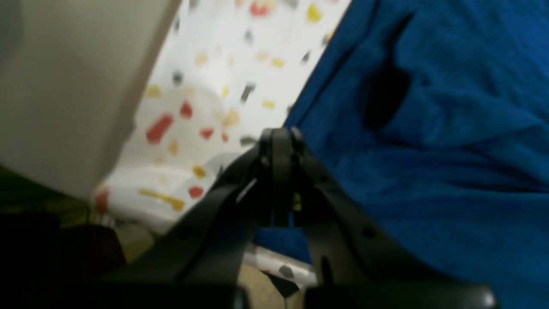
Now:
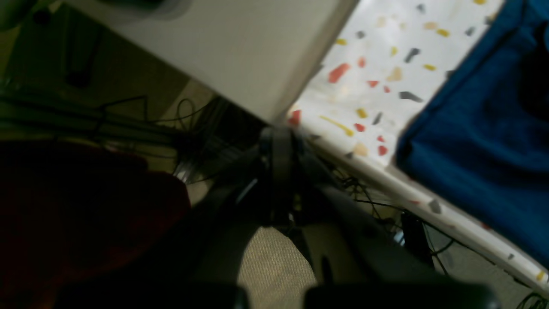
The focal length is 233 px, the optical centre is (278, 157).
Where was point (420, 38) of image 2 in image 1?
[253, 72]
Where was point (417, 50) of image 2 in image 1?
[253, 85]
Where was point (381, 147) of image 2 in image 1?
hidden
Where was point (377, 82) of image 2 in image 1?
[212, 131]
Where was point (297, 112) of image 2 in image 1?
[105, 195]
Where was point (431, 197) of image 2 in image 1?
[282, 262]
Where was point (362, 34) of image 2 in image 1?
[179, 76]
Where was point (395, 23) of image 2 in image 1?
[221, 58]
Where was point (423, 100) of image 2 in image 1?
hidden
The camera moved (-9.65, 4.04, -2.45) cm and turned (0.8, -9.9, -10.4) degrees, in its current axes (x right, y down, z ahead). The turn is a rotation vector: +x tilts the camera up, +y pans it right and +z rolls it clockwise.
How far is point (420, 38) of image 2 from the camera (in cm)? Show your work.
Same point in image 1: (253, 72)
Lens distortion: small
With the camera's turn undone = (253, 72) rotated by (-0.8, 9.9, 10.4) degrees = (309, 76)
Parallax in x = 309 − 420 = -111 px
Pixels from centre = 309 − 278 = 31 px
Depth = (focal length × move right − pixels from centre × move ahead) ÷ parallax = (233 × (-9.65) − 31 × (-2.45)) ÷ (-111) = (-2248.45 − (-75.95)) ÷ (-111) = -2172.5 ÷ (-111) = 19.6 cm
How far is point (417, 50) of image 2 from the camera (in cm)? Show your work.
Same point in image 1: (253, 85)
Lens distortion: small
With the camera's turn undone = (253, 85) rotated by (-0.8, 9.9, 10.4) degrees = (306, 89)
Parallax in x = 306 − 417 = -111 px
Pixels from centre = 306 − 278 = 28 px
Depth = (focal length × move right − pixels from centre × move ahead) ÷ parallax = (233 × (-9.65) − 28 × (-2.45)) ÷ (-111) = (-2248.45 − (-68.6)) ÷ (-111) = -2179.85 ÷ (-111) = 19.6 cm
